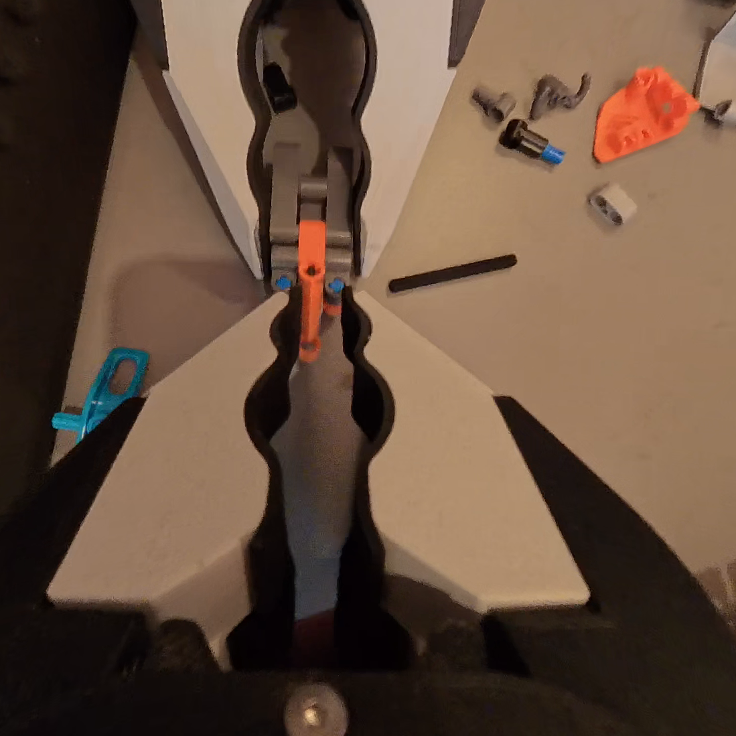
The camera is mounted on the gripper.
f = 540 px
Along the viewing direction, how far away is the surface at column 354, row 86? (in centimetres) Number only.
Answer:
19.6
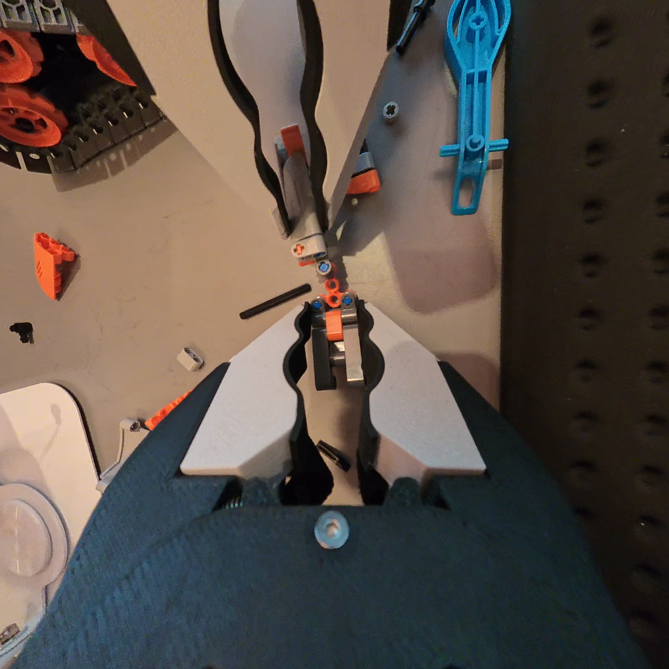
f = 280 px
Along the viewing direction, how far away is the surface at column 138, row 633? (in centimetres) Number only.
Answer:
3.9
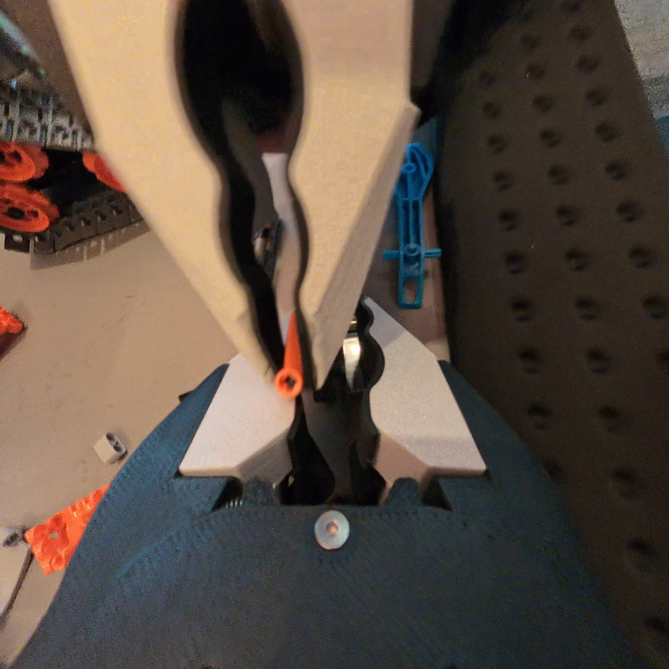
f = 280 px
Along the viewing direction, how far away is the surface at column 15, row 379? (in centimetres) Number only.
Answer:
18.0
